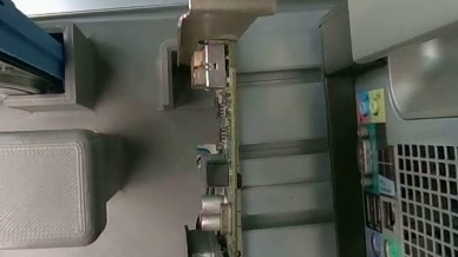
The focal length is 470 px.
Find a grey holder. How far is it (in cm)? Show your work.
Position in the image: (48, 180)
Endpoints: (49, 130), (54, 247)
Apparent size = sqrt((54 - 49)^2 + (247 - 130)^2) = 117 px
Real size ≈ 2.9 cm
Depth = focal length * real size / apparent size = 470 * 2.9 / 117 = 11.6 cm
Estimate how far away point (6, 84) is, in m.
0.177
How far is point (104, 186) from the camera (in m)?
0.124
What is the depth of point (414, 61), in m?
0.187
